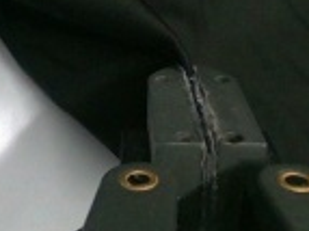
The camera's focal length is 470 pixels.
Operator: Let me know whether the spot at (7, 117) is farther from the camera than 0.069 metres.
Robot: Yes
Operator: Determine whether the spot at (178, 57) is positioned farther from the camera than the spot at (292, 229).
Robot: Yes
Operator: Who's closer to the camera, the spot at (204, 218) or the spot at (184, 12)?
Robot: spot at (204, 218)
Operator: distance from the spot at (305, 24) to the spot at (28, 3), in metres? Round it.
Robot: 0.11
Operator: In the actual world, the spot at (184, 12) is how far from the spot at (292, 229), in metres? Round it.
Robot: 0.11
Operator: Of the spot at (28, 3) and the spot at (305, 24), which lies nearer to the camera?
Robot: spot at (28, 3)
